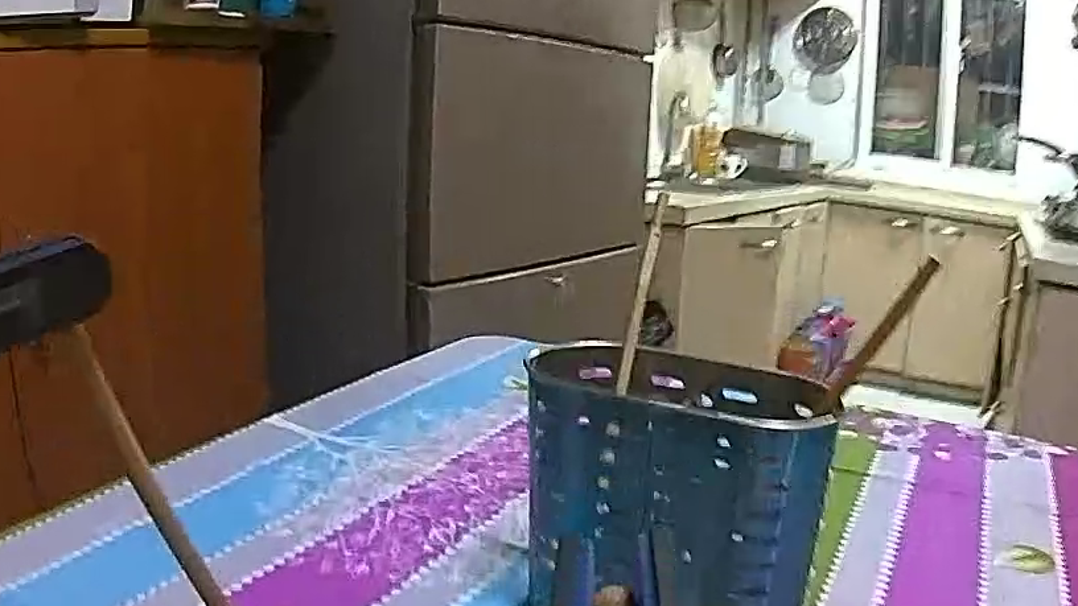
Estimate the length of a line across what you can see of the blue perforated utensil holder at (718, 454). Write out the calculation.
Actual size ~ 13.8 cm
Edges: (530, 471), (816, 524)
Size in the image = sqrt((816 - 530)**2 + (524 - 471)**2) = 291 px
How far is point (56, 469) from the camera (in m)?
0.829
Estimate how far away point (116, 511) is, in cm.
47.9
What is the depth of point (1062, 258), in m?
1.562
